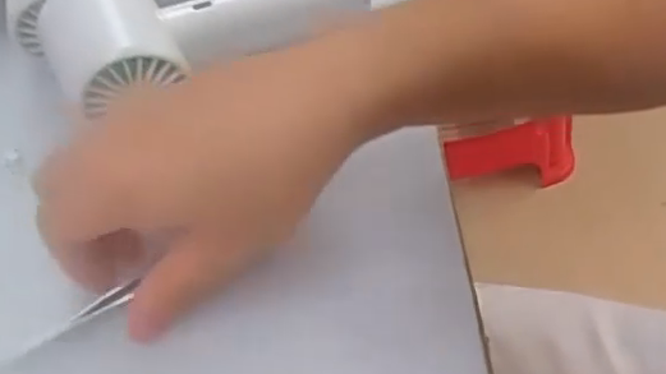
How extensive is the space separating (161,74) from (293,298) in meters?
0.121

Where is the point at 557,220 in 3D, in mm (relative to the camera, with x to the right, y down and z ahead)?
(346, 50, 1075)

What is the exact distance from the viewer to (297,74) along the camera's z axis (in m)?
0.260

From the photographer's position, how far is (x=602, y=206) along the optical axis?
3.485ft

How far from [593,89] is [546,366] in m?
0.224

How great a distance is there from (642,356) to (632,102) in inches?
8.13

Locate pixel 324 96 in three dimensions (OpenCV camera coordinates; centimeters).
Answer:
(-0.2, -3.1, 25.7)

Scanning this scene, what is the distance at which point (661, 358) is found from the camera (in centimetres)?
44.2

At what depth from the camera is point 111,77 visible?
343 mm

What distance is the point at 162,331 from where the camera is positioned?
309 millimetres

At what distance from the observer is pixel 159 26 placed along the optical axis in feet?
1.199

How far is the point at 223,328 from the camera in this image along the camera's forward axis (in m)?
0.308

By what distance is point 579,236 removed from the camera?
108.0 centimetres

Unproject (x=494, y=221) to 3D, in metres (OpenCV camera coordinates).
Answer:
(0.245, 0.052, 1.077)

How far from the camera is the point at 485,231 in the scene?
42.50 inches
